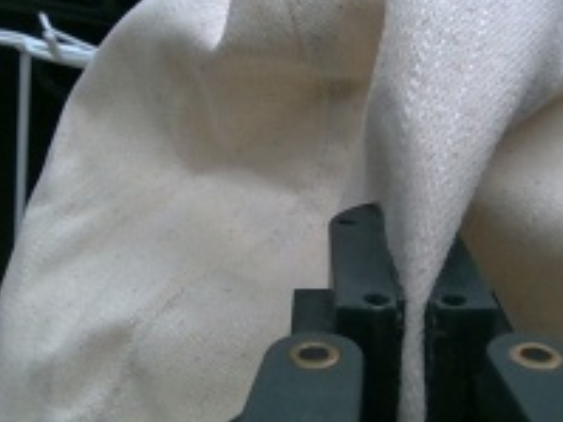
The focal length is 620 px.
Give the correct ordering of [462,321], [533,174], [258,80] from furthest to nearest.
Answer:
[258,80], [533,174], [462,321]

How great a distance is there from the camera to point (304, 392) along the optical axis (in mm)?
65

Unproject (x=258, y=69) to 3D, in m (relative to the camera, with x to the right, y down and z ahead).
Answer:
(-0.005, -0.034, 0.148)

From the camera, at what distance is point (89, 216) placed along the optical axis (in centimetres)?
17.5

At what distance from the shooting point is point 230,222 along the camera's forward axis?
0.509 feet

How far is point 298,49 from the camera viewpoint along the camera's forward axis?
0.14 m

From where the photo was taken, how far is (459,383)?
0.08 meters

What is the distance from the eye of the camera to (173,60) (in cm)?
16.8

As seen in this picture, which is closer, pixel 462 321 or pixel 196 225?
pixel 462 321

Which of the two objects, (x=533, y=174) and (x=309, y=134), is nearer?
(x=533, y=174)

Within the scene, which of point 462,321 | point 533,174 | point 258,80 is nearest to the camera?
point 462,321

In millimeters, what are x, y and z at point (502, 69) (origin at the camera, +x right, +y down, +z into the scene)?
(34, -22, 92)

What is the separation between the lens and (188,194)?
0.546ft

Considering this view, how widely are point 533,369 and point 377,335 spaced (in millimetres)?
20

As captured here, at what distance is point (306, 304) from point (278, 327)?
39mm

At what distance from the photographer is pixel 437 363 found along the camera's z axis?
0.260ft

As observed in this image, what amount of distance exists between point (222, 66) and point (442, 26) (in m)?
0.07

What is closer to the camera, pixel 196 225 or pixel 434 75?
pixel 434 75

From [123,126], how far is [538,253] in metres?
0.12

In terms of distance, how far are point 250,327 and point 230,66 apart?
63mm

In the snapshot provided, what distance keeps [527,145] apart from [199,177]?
3.31 inches

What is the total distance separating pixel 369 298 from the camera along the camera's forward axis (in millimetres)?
82

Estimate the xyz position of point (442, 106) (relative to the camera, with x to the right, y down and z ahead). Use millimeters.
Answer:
(24, -16, 91)
